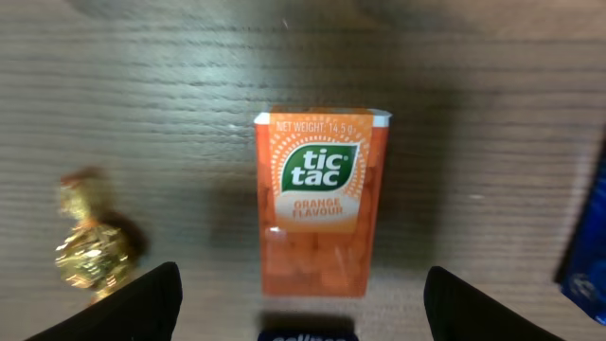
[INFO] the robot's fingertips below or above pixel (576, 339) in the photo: Above
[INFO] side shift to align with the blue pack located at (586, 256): 10 cm right
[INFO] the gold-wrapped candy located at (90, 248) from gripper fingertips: 7 cm
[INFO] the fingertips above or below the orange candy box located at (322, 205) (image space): Below
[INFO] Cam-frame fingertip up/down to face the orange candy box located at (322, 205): Up
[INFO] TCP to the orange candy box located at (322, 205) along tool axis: 1 cm
